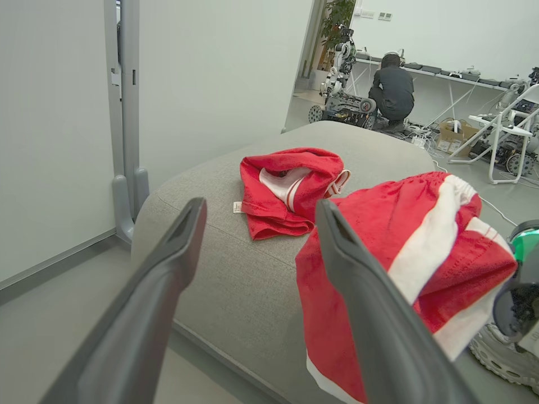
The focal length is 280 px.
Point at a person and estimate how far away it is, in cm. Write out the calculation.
Pixel: (389, 85)
Opposite edges: (375, 100), (413, 79)
Size in pixels = √((413 - 375)² + (100 - 79)²) = 43 px
Actual size ≈ 41.4 cm
Distance = focal length · actual size / size in pixels = 280 · 41.4 / 43 = 269.6 cm
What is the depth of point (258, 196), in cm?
42.5
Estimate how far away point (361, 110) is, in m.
2.719
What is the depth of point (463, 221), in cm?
17.5
